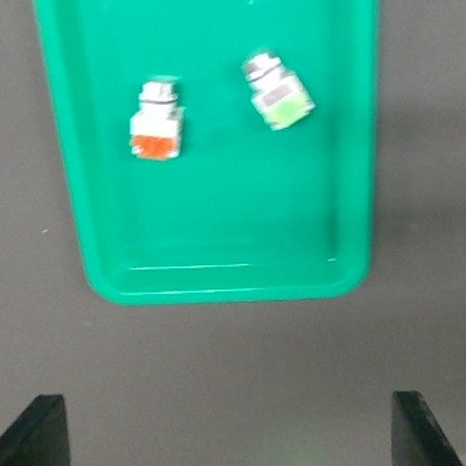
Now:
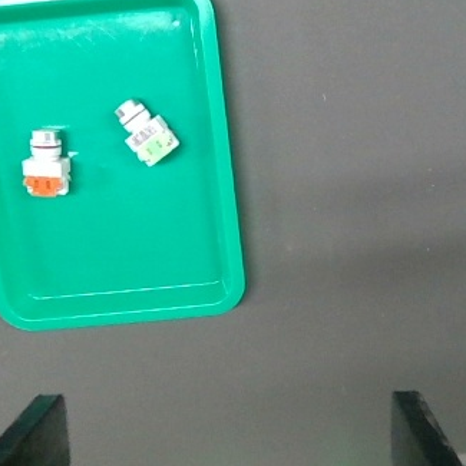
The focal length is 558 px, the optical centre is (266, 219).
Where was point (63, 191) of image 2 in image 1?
[175, 153]
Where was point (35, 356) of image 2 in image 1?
[122, 329]
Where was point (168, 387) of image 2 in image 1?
[264, 368]
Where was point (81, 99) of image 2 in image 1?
[200, 47]
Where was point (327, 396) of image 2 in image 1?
[433, 384]
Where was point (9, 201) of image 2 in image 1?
[107, 161]
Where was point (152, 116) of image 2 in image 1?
[287, 73]
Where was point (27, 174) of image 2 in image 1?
[136, 132]
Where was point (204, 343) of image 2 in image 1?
[308, 324]
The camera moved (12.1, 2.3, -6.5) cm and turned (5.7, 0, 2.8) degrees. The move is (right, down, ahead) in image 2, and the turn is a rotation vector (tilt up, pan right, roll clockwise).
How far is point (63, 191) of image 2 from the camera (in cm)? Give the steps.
Same point in image 1: (175, 153)
Lens distortion: small
With the camera's turn undone = (175, 153) rotated by (-5.7, 0, -2.8) degrees = (174, 213)
Shift in x = 174 − 63 = 111 px
Pixels from centre = 174 − 266 = -92 px
Depth = (focal length × move right − pixels from centre × move ahead) / shift = (558 × 12.1 − (-92) × (-6.5)) / 111 = (6751.8 − 598) / 111 = 6153.8 / 111 = 55.4 cm
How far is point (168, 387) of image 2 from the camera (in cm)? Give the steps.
Same point in image 1: (264, 368)
Lens distortion: small
With the camera's turn undone = (264, 368) rotated by (-5.7, 0, -2.8) degrees = (273, 429)
Shift in x = 273 − 168 = 105 px
Pixels from centre = 273 − 266 = 7 px
Depth = (focal length × move right − pixels from centre × move ahead) / shift = (558 × 12.1 − 7 × (-6.5)) / 105 = (6751.8 − (-45.5)) / 105 = 6797.3 / 105 = 64.7 cm
